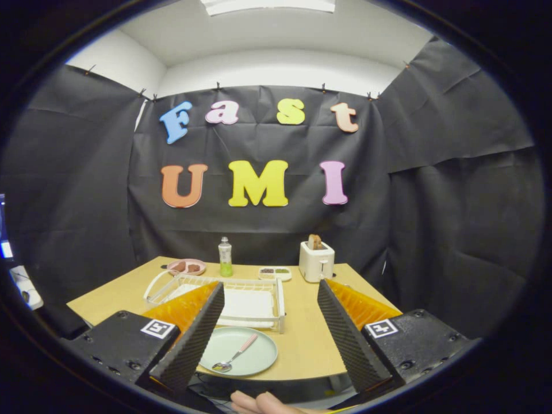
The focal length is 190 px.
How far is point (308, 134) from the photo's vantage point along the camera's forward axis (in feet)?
3.628

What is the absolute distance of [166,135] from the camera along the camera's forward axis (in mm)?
1031

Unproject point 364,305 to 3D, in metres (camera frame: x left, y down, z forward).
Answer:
(-0.057, 0.071, 0.091)

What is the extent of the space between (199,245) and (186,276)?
0.442 m

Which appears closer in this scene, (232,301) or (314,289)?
(232,301)

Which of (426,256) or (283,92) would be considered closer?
(426,256)

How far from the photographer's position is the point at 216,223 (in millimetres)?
1058

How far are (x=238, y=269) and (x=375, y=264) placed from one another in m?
0.901

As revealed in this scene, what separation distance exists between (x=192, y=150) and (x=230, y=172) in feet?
1.052

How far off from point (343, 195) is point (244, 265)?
783 millimetres

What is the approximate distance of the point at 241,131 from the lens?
1.073 meters

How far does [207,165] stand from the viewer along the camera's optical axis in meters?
1.055

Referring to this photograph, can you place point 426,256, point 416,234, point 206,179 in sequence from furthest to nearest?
point 206,179 → point 416,234 → point 426,256

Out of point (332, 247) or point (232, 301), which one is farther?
point (332, 247)

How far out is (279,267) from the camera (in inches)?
36.63

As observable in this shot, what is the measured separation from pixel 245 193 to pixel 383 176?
917mm

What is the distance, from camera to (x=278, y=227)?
108.2 centimetres

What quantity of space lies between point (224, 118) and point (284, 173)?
588mm

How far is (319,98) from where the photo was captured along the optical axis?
1113 millimetres

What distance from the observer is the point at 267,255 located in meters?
1.070

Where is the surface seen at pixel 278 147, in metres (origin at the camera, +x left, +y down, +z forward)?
(-0.017, -0.421, 1.091)

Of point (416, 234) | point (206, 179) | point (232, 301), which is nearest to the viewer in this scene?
point (232, 301)

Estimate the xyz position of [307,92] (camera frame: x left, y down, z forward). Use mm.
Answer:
(-236, -981, 1106)
